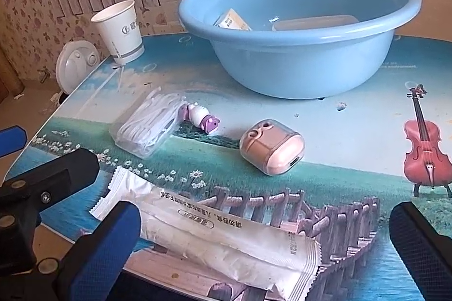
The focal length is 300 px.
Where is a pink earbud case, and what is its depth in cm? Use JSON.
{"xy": [272, 147], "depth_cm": 22.0}
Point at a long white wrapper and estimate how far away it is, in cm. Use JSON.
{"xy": [215, 234], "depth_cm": 18.4}
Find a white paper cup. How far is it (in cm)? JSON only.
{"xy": [121, 31], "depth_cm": 39.0}
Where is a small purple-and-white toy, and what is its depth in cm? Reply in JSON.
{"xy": [201, 118], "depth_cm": 27.4}
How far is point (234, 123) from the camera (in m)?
0.286
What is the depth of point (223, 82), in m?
0.339
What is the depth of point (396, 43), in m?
0.363
